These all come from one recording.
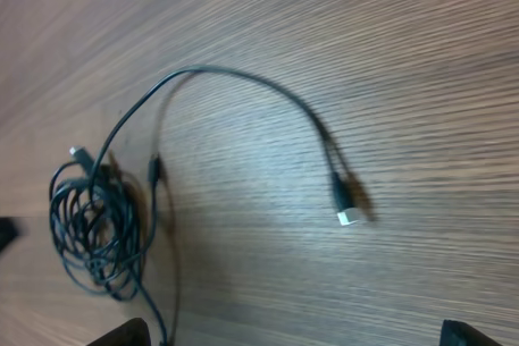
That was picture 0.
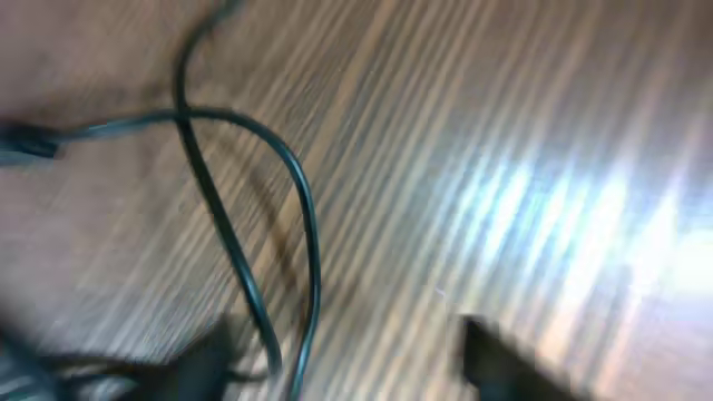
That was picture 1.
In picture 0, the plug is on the right.
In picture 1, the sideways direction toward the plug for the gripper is left.
